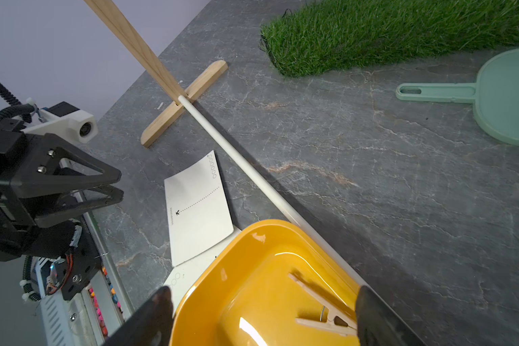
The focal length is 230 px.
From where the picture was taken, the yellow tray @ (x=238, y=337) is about 24.4 centimetres away.
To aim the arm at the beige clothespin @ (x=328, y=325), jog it 6.2 centimetres to the right and 12.9 centimetres down.
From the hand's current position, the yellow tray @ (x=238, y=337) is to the left.
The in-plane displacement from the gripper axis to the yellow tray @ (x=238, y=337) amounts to 2.6 centimetres to the left and 16.9 centimetres down.
